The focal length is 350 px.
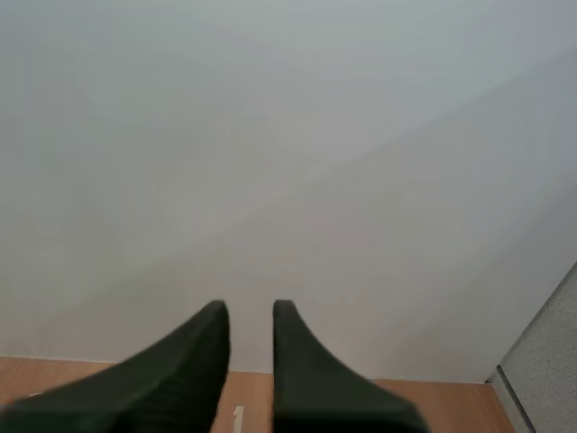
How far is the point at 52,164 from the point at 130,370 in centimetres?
37.9

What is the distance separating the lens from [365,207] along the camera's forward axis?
39.5 centimetres

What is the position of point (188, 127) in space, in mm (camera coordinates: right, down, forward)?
(-99, -90, 339)

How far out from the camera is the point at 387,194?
0.38 metres

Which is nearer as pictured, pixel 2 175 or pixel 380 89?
pixel 380 89

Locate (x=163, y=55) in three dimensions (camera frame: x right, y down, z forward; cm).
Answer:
(-11.0, -14.3, 30.1)

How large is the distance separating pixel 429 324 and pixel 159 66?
47.9cm

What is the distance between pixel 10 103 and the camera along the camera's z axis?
32.6 centimetres

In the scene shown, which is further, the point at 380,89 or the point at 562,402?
the point at 562,402

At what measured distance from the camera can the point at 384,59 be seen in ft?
1.00

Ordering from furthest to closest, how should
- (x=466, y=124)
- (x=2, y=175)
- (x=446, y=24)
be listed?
(x=2, y=175) > (x=466, y=124) > (x=446, y=24)

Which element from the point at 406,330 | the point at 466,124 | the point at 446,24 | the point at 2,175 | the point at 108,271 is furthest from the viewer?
the point at 406,330

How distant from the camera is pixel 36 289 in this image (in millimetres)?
474

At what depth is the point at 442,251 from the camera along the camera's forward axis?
16.99 inches

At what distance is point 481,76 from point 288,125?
0.18m

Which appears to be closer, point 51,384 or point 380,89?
point 380,89

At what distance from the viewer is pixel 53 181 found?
14.76 inches

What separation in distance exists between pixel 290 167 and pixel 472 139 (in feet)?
0.61

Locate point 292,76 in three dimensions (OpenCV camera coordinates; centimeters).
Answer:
(0.2, -12.9, 31.2)

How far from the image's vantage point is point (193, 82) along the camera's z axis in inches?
12.36

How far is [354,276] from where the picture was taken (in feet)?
1.50

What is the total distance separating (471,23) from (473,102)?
0.225 feet

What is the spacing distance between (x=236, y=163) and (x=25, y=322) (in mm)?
426
